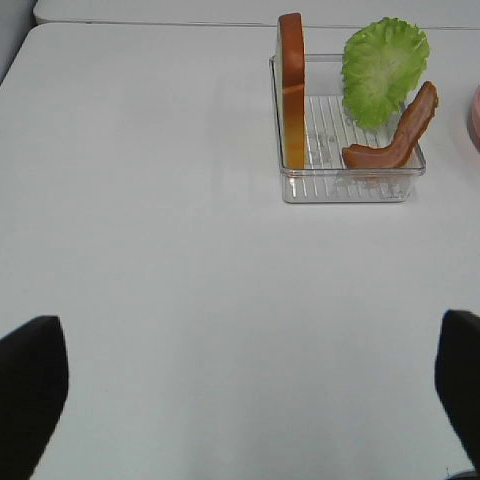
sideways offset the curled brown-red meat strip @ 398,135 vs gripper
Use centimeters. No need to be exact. 15 centimeters right
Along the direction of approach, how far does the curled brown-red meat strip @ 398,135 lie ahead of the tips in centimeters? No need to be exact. about 39 centimeters
